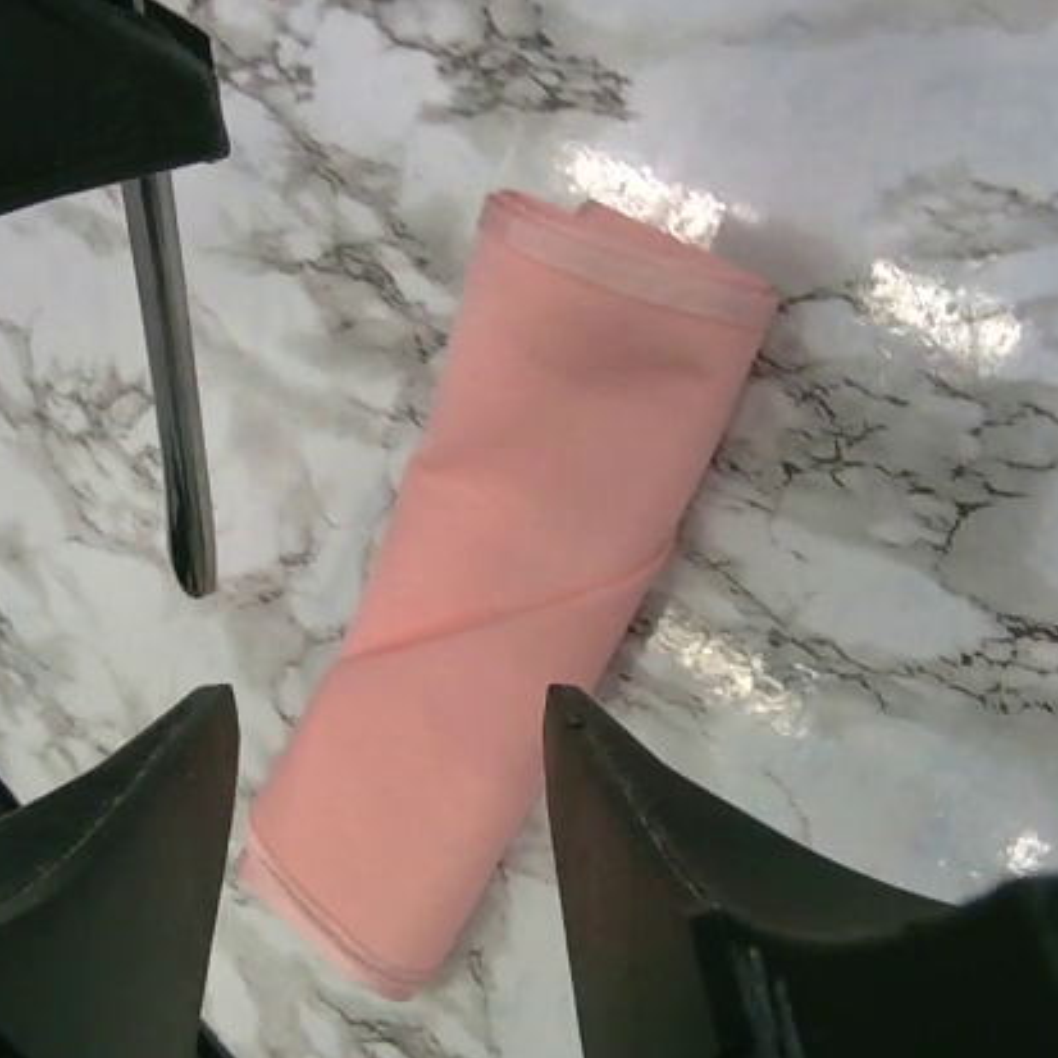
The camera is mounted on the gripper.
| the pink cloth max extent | 24.3 centimeters. |
